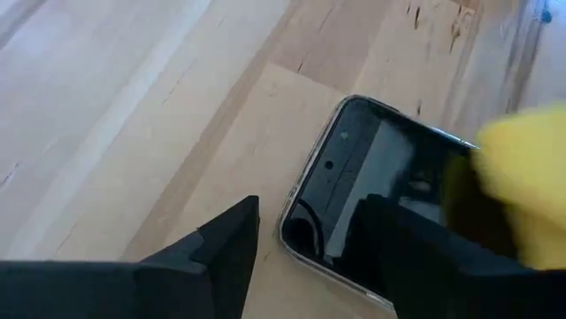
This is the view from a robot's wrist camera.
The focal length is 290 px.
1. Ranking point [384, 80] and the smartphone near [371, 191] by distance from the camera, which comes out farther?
Point [384, 80].
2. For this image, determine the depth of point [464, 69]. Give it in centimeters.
Approximately 13.4 centimeters.
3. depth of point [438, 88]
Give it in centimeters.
Approximately 12.9 centimeters.
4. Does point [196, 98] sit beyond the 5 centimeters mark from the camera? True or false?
True.
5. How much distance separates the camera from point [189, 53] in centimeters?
Approximately 13.2 centimeters.
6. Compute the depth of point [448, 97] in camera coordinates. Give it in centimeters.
Approximately 12.8 centimeters.
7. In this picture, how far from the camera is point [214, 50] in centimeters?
Approximately 13.3 centimeters.
